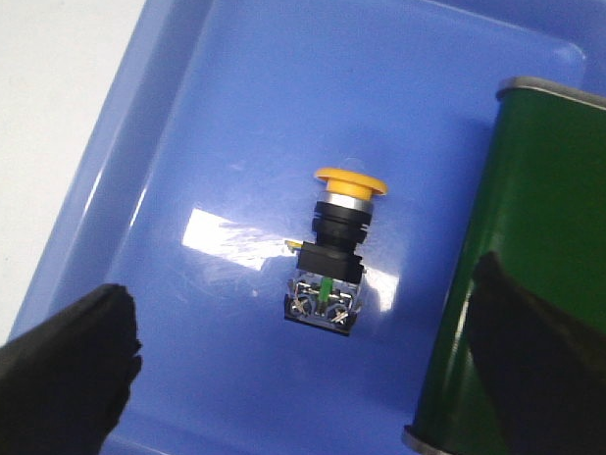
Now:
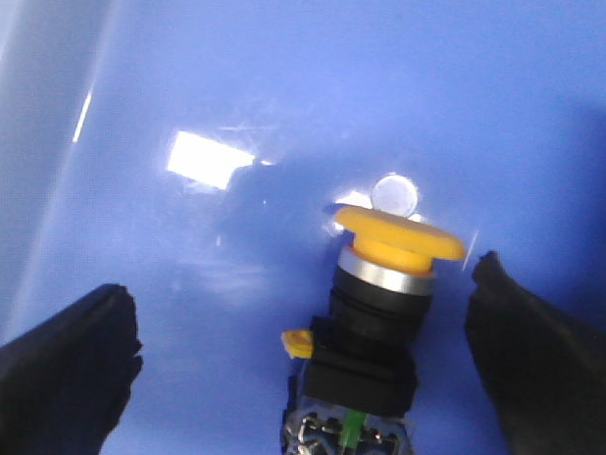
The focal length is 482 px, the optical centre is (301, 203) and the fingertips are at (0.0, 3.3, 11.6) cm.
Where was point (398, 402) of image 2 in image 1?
[352, 273]
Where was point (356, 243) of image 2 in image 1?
[328, 187]
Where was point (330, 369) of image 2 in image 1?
[312, 254]
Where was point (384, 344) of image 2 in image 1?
[344, 239]
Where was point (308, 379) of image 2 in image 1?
[299, 259]
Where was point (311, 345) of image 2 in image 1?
[301, 243]
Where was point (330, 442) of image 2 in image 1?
[313, 298]
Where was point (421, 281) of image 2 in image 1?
[365, 204]
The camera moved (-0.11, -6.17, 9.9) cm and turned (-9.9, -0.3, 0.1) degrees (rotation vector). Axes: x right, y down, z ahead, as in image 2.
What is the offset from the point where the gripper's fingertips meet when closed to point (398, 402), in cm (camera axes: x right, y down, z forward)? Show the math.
Same point in image 1: (352, 273)
Lens distortion: small
With the camera's turn undone = (352, 273) rotated by (9.9, 0.3, -0.1) degrees = (354, 189)
Disparity in y = 189 - 402 = -213 px
Pixels from centre = 189 - 203 = -14 px
Depth = (focal length · move down - pixels from centre · move ahead) / disparity = (482 · (-6.17) - (-14) · 9.9) / (-213) = (-2973.94 - (-138.6)) / (-213) = -2835.34 / (-213) = 13.3 cm
Right of the camera = (x - centre x) · depth / focal length = (398 - 301) · 13.3 / 482 = 2.7 cm
Down from the camera = (y - centre y) · depth / focal length = (402 - 203) · 13.3 / 482 = 5.5 cm
Offset = (right, down, depth) - fingertips = (2.7, 5.5, 13.3) - (0.0, 3.3, 11.6) = (2.7, 2.2, 1.7) cm
Between the fingers? no
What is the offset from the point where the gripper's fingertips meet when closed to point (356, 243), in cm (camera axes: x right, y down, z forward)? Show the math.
Same point in image 1: (328, 187)
Lens distortion: small
With the camera's turn undone = (328, 187) rotated by (9.9, 0.3, -0.1) degrees = (331, 102)
Disparity in y = 102 - 243 = -141 px
Pixels from centre = 102 - 203 = -101 px
Depth = (focal length · move down - pixels from centre · move ahead) / disparity = (482 · (-6.17) - (-101) · 9.9) / (-141) = (-2973.94 - (-999.9)) / (-141) = -1974.04 / (-141) = 14.0 cm
Right of the camera = (x - centre x) · depth / focal length = (356 - 301) · 14.0 / 482 = 1.6 cm
Down from the camera = (y - centre y) · depth / focal length = (243 - 203) · 14.0 / 482 = 1.2 cm
Offset = (right, down, depth) - fingertips = (1.6, 1.2, 14.0) - (0.0, 3.3, 11.6) = (1.6, -2.1, 2.4) cm
Between the fingers? no
